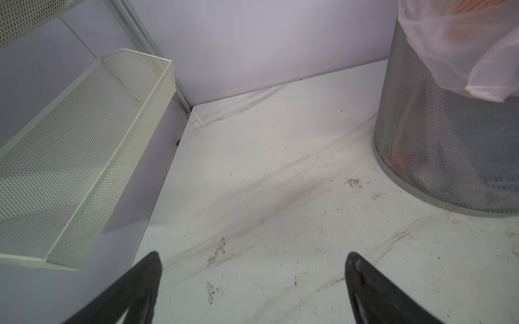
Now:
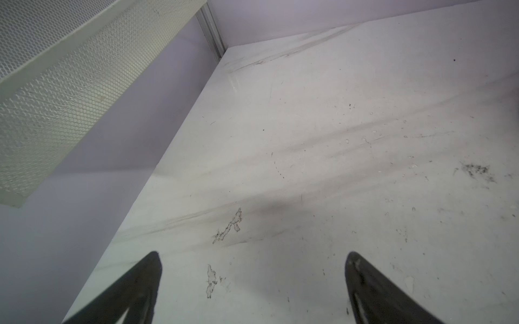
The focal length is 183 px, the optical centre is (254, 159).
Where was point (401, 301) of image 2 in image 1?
on the gripper
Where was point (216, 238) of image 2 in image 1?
[209, 262]
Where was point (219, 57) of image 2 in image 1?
[187, 113]
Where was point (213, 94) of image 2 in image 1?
[187, 149]
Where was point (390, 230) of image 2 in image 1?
[313, 228]
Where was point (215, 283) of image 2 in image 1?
[213, 293]
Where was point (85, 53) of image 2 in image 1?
[114, 165]
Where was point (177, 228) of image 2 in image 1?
[178, 263]
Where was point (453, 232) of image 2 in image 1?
[344, 221]
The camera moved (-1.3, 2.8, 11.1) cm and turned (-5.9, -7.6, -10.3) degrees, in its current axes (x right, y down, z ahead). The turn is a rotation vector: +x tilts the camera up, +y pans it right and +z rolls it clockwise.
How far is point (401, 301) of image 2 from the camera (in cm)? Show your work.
In image 1: it moves with the camera, so can't triangulate
Estimated depth ≈ 6.3 cm
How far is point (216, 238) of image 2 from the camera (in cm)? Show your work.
In image 1: (209, 262)
Lens distortion: small, but non-square pixels can throw off triangulation
Estimated depth ≈ 21.5 cm
